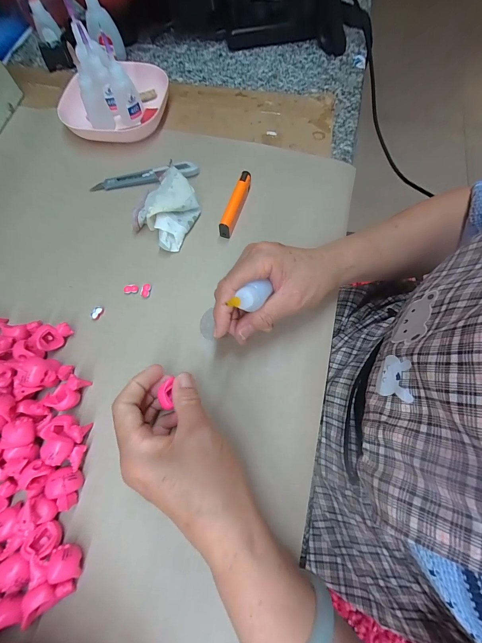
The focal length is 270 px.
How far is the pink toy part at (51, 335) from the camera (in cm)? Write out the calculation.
Edges: (32, 335), (72, 334)
Real size ≈ 4.0 cm
Size in pixels = √((72 − 32)² + (335 − 334)²) = 40 px
Distance from the camera = focal length × real size ÷ size in pixels = 270 × 4.0 ÷ 40 = 27.0 cm
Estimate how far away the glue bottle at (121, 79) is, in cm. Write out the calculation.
Edges: (102, 31), (130, 127)
Real size ≈ 12.4 cm
Size in pixels = √((130 − 102)² + (127 − 31)²) = 100 px
Distance from the camera = focal length × real size ÷ size in pixels = 270 × 12.4 ÷ 100 = 33.5 cm
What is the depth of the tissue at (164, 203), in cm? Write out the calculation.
Edges: (174, 166), (138, 229)
Real size ≈ 8.4 cm
Size in pixels = √((174 − 138)² + (229 − 166)²) = 73 px
Distance from the camera = focal length × real size ÷ size in pixels = 270 × 8.4 ÷ 73 = 31.1 cm
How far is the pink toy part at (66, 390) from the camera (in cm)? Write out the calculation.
Edges: (51, 408), (86, 380)
Real size ≈ 4.2 cm
Size in pixels = √((86 − 51)² + (408 − 380)²) = 45 px
Distance from the camera = focal length × real size ÷ size in pixels = 270 × 4.2 ÷ 45 = 25.2 cm
